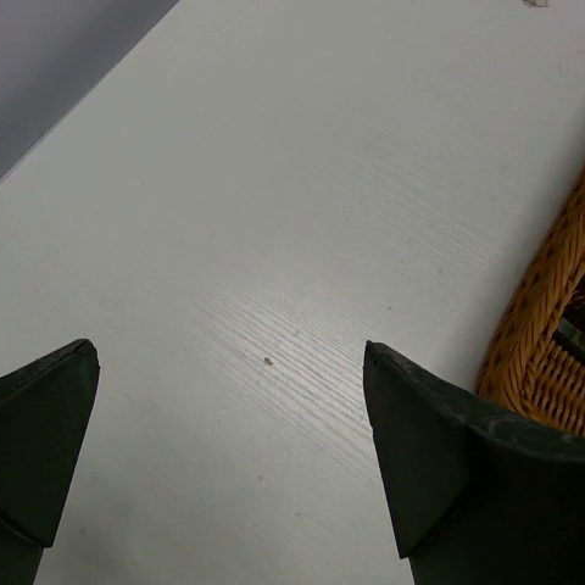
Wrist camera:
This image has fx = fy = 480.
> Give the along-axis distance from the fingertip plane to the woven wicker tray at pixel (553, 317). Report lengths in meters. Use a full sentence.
Ignoring sideways offset, the woven wicker tray at pixel (553, 317) is ahead of the fingertips along the tool axis by 0.100 m.
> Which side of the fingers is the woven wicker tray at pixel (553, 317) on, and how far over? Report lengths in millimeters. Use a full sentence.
Measured left/right from the fingertips, the woven wicker tray at pixel (553, 317) sits 200 mm right.
